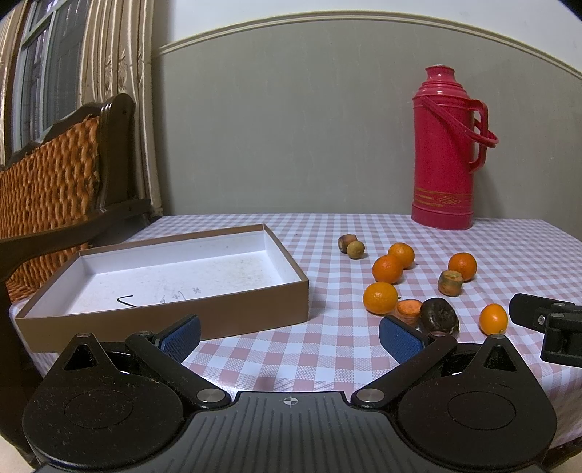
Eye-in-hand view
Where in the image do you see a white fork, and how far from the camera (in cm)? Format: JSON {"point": null, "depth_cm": null}
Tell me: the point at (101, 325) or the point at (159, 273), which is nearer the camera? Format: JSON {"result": "point at (101, 325)"}
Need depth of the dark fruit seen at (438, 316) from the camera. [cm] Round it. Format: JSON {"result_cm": 20}
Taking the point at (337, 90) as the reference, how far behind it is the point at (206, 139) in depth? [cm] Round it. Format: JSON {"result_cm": 10}
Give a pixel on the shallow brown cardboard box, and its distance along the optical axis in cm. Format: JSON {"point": [233, 313], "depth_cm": 23}
